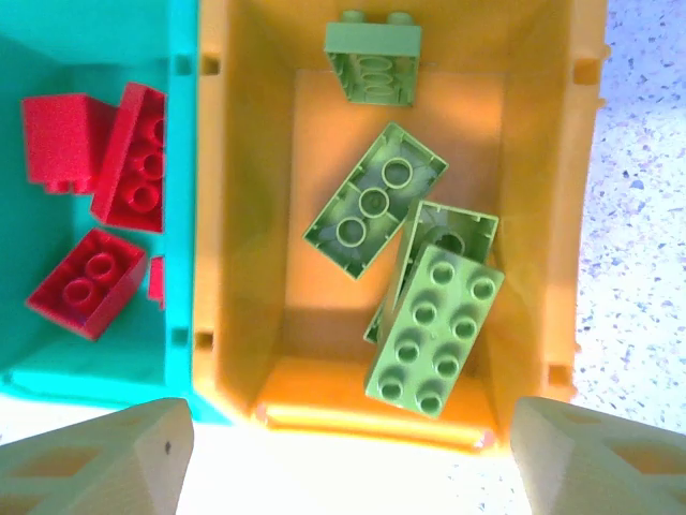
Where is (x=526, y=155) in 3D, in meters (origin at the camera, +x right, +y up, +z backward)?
(0.065, 0.038, -0.150)

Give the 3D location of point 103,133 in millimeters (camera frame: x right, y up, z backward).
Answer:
(-115, 61, -198)

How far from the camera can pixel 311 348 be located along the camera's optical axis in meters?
0.213

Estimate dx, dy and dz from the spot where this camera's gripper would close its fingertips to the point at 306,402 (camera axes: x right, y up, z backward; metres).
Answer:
(-0.018, -0.025, -0.084)

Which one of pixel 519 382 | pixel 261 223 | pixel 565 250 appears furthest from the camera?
pixel 261 223

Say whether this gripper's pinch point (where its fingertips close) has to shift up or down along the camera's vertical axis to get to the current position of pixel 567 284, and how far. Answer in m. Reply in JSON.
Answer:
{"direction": "up", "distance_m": 0.028}

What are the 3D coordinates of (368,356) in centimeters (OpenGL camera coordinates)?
(1.2, -4.7, -21.0)

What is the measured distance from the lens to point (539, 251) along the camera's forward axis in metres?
0.131

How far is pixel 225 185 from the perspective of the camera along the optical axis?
0.135 metres

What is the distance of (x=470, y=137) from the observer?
193mm

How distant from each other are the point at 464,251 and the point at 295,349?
100 millimetres

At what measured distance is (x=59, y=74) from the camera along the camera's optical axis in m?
0.203

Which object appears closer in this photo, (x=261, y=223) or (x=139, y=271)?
(x=261, y=223)

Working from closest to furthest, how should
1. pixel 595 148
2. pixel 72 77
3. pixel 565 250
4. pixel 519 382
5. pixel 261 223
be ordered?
pixel 565 250 < pixel 519 382 < pixel 261 223 < pixel 595 148 < pixel 72 77

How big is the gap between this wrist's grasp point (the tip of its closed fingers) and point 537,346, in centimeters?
6.9

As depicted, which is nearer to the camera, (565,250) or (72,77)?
(565,250)

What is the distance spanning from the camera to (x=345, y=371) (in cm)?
20.5

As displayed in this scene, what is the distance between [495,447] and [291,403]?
84 mm

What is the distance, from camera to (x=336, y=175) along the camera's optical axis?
20.3 cm

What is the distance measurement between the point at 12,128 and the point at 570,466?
24.0 centimetres

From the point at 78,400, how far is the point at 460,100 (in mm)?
225

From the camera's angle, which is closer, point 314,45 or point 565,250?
point 565,250

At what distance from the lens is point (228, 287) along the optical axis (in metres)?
0.143

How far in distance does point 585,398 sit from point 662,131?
0.127 m

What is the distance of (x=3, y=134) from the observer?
183mm

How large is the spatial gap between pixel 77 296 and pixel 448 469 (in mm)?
205

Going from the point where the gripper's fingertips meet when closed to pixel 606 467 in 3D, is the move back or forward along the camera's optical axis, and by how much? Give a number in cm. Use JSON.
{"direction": "back", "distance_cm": 3.1}
